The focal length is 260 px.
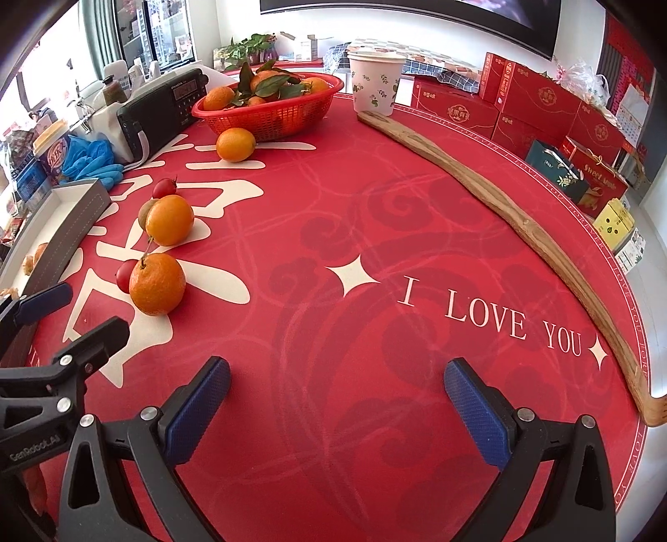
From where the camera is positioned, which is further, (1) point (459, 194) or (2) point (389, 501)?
(1) point (459, 194)

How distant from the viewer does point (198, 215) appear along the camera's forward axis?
169 millimetres

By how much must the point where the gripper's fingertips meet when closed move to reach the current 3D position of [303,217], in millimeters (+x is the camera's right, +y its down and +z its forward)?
(-23, -81, 35)

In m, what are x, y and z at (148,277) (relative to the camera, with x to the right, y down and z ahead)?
(-0.095, -0.004, 0.104)

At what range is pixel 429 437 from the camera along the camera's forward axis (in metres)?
0.094

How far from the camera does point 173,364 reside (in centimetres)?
11.0

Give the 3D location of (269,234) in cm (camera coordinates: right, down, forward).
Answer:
(-4.2, -3.2, 15.6)

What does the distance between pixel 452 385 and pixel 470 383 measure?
16 mm

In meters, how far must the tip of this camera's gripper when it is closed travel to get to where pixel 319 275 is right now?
0.044

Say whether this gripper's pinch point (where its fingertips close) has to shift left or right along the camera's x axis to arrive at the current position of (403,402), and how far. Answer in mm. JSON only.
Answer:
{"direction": "right", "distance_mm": 29}

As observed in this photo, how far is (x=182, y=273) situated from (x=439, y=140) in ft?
0.906

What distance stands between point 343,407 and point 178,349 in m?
0.089

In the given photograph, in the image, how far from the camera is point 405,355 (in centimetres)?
11.5

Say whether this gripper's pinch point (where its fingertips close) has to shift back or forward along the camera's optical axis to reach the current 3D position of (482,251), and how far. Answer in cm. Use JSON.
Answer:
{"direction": "forward", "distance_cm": 2.1}

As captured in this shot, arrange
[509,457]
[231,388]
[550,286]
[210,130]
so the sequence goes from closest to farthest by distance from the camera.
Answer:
[509,457], [231,388], [550,286], [210,130]

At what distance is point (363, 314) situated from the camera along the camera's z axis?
0.416ft

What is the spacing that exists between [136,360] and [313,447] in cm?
10.9

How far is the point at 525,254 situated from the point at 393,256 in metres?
0.106

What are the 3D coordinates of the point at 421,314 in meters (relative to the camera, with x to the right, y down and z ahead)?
(0.044, 0.015, 0.127)

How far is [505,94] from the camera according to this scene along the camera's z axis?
72.5 centimetres

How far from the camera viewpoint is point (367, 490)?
8.2cm

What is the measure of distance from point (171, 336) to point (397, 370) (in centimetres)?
11.9

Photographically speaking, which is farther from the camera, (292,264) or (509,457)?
(292,264)

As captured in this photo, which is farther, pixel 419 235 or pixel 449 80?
pixel 449 80

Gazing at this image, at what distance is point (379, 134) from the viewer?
0.234m

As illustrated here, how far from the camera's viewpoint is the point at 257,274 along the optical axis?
0.140m

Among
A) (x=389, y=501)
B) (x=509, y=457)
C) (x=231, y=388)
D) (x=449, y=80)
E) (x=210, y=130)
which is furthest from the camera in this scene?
(x=449, y=80)
